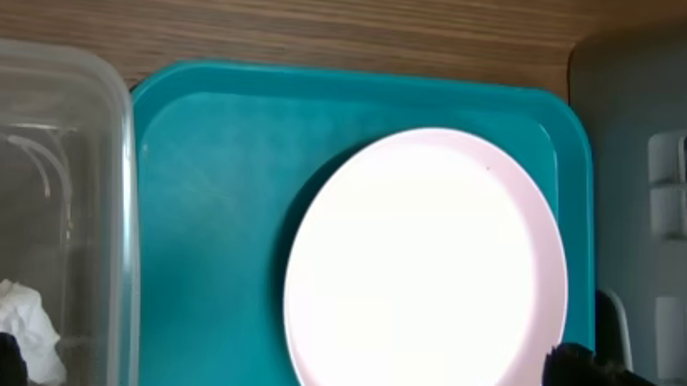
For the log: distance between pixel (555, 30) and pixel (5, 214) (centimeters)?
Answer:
36.2 cm
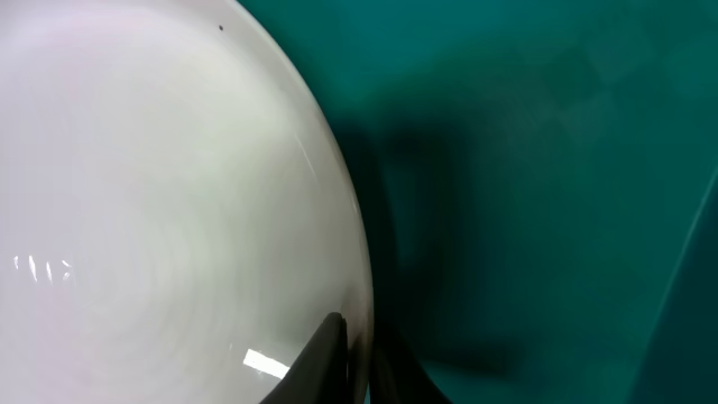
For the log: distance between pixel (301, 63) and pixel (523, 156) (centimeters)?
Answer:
6.6 cm
